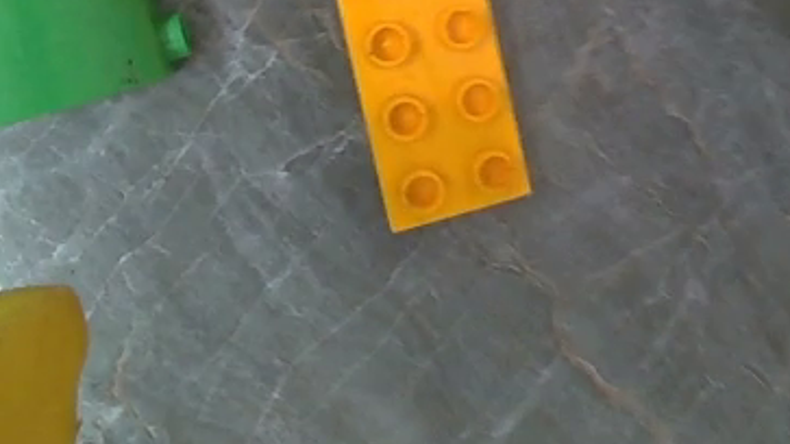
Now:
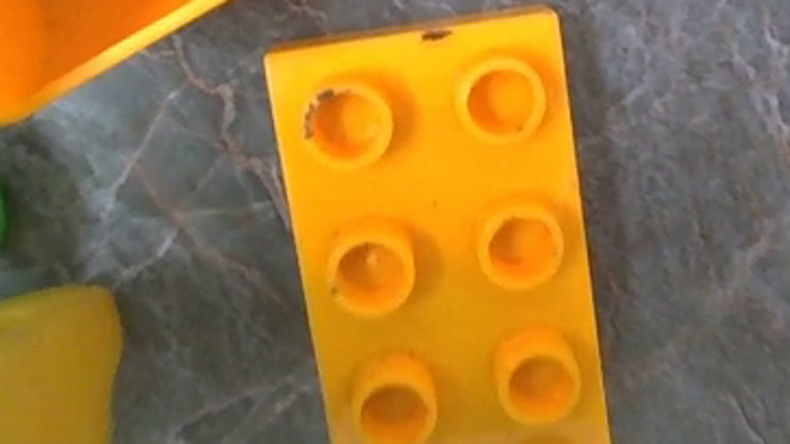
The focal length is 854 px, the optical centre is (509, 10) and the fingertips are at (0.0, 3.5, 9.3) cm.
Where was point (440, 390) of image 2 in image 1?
[427, 105]
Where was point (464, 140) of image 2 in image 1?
out of view
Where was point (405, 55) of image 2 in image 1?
out of view
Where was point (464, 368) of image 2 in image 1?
[438, 95]
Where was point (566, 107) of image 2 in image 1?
out of view
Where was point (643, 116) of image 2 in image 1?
out of view
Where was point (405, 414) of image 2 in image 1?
[411, 119]
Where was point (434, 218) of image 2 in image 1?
[416, 17]
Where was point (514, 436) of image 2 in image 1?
[468, 130]
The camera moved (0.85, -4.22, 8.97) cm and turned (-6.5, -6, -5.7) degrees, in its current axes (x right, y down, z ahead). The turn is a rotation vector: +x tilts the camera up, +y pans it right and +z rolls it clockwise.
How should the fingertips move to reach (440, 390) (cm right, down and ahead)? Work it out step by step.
Match in image 1: (427, 105)
Lens distortion: small
With the camera's turn undone = (427, 105) rotated by (6.5, 6, 5.7) degrees = (513, 3)
Shift in y = 3 - 390 = -387 px
Pixels from centre = 3 - 10 = -7 px
Depth = (focal length * move down - pixels from centre * move ahead) / shift = (854 * (-4.22) - (-7) * 8.97) / (-387) = (-3603.88 - (-62.79)) / (-387) = -3541.09 / (-387) = 9.2 cm
Right of the camera = (x - centre x) * depth / focal length = (440 - 509) * 9.2 / 854 = -0.7 cm
Down from the camera = (y - centre y) * depth / focal length = (390 - 10) * 9.2 / 854 = 4.1 cm
From the fingertips = (right, down, depth) - fingertips = (-0.7, 4.1, 9.2) - (0.0, 3.5, 9.3) = (-0.7, 0.6, -0.1) cm
Would closing now pinch that exact spot? yes
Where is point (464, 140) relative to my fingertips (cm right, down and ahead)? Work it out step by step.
Match in image 1: out of view, so can't triangulate
Estimated depth: about 9.2 cm
Right of the camera = (x - centre x) * depth / focal length = (464 - 509) * 9.2 / 854 = -0.5 cm
Down from the camera = (y - centre y) * depth / focal length = (140 - 10) * 9.2 / 854 = 1.4 cm
From the fingertips = (right, down, depth) - fingertips = (-0.5, 1.4, 9.2) - (0.0, 3.5, 9.3) = (-0.5, -2.1, -0.1) cm
Would closing now pinch that exact spot? no
